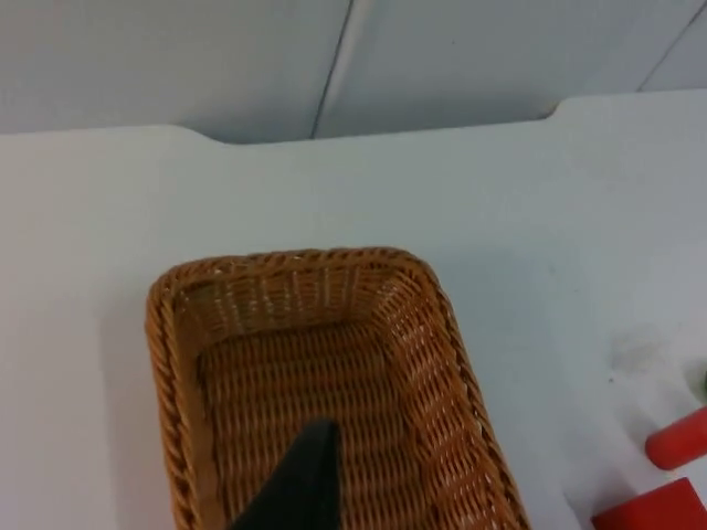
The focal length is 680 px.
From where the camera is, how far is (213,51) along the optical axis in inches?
20.34

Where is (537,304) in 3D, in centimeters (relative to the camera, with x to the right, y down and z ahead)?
(14.8, 2.1, 56.1)

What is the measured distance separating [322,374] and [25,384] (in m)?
0.180

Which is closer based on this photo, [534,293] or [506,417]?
[506,417]

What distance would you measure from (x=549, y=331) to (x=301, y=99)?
29.1 cm

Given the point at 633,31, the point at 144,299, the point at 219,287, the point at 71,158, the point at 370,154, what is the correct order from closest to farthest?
1. the point at 219,287
2. the point at 144,299
3. the point at 71,158
4. the point at 370,154
5. the point at 633,31

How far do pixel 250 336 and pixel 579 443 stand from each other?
0.816ft

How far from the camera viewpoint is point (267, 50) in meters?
0.536

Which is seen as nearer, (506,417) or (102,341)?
(102,341)

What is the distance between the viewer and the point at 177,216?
51.3 centimetres

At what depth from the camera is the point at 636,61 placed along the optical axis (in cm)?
74.4

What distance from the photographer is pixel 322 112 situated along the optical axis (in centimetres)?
62.2

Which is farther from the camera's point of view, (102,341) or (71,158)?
(71,158)

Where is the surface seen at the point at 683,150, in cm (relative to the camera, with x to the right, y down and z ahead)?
(35.5, -13.9, 74.8)

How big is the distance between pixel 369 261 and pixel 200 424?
5.89 inches

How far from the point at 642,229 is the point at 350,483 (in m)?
0.405

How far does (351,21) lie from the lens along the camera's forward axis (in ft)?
1.786

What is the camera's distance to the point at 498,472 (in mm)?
393

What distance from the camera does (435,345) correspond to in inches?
17.48

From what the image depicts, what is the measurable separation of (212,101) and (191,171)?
0.064 m

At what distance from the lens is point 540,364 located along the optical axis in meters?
0.525

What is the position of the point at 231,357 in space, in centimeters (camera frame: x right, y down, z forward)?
(-8.2, 5.1, 43.9)

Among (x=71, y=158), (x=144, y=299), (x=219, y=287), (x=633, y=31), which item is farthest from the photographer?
(x=633, y=31)
